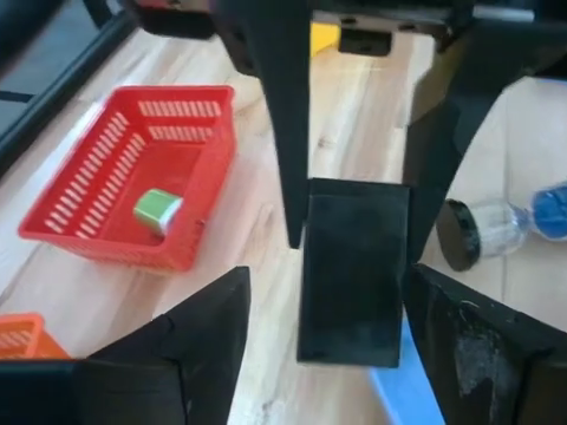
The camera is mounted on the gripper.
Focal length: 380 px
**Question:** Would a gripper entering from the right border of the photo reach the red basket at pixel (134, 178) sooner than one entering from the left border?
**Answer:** no

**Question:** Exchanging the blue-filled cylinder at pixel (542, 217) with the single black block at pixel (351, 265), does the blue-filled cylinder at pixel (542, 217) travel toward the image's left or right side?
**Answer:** left

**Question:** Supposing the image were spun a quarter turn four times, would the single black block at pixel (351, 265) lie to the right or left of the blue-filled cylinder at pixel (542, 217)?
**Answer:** left

